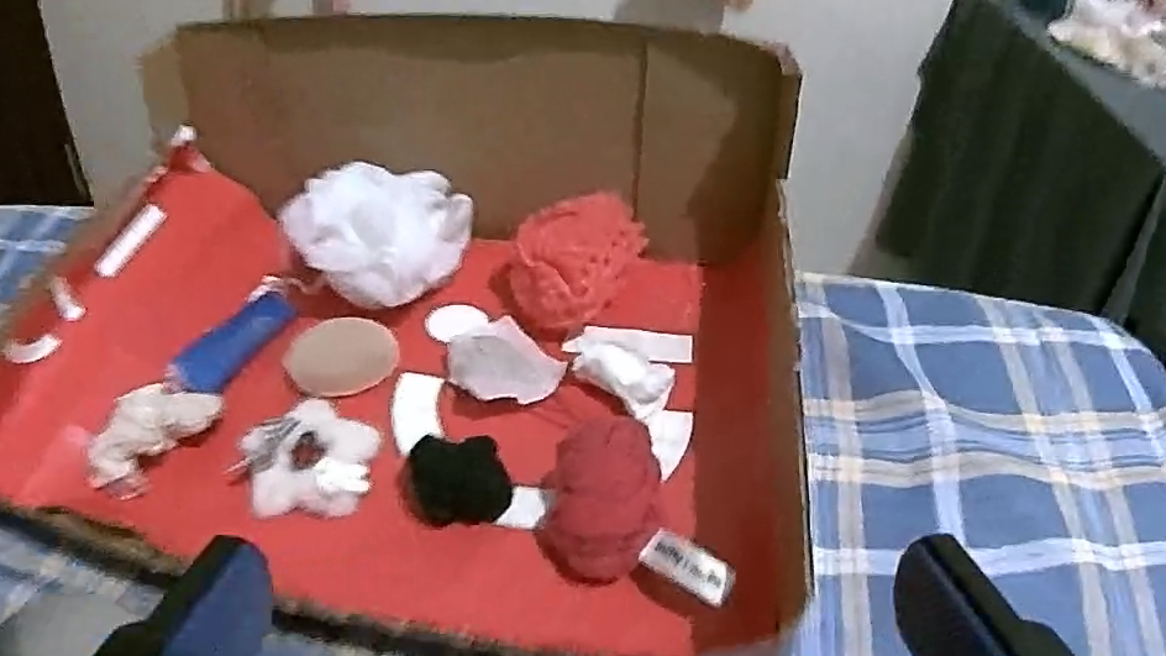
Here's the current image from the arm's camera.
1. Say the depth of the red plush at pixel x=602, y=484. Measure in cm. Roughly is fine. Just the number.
28
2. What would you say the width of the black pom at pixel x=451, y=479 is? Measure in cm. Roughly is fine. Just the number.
4
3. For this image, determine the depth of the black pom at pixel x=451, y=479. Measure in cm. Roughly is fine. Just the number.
28
